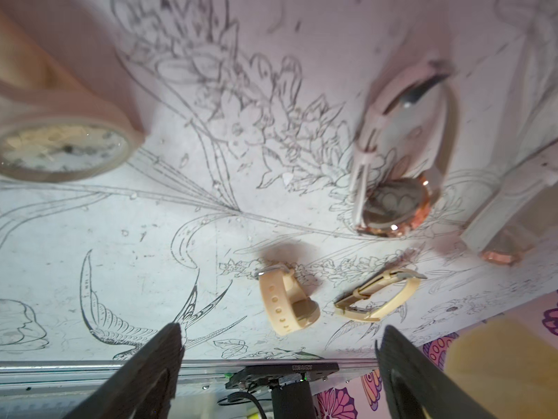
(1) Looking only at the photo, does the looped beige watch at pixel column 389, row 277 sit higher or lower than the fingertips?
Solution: Higher.
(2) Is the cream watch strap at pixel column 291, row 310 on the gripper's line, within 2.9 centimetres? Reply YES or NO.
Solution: YES.
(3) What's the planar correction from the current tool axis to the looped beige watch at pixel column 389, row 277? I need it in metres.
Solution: Right by 0.083 metres, down by 0.040 metres.
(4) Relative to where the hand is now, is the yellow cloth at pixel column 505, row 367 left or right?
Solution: Right.
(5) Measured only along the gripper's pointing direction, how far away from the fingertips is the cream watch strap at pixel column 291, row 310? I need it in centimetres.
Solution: 2.6 centimetres.
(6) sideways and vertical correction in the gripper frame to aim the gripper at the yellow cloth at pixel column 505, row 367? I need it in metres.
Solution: Right by 0.130 metres, down by 0.051 metres.
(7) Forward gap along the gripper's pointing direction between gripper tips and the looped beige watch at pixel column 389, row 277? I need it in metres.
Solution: 0.076 metres.
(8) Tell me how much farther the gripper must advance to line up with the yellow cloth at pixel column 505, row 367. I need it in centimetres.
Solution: 1.9 centimetres.
